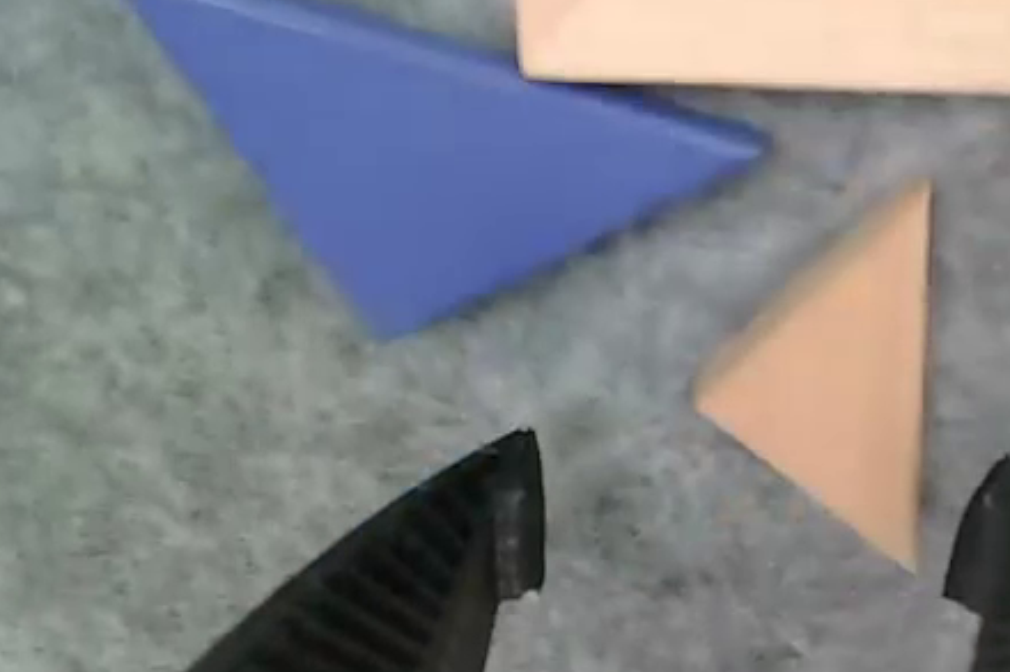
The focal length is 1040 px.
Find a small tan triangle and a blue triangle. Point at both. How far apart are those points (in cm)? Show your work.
Small tan triangle: pixel (843, 372), depth: about 12.3 cm
Blue triangle: pixel (416, 180), depth: about 11.2 cm
Difference across the image: about 5.3 cm
Depth difference = 12.3 - 11.2 = 1.1 cm
Distance = sqrt(difference across the image^2 + depth difference^2) = sqrt(5.3^2 + 1.1^2) = 5.4 cm
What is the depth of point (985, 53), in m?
0.104
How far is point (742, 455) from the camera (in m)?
0.136
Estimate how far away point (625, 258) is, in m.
0.124
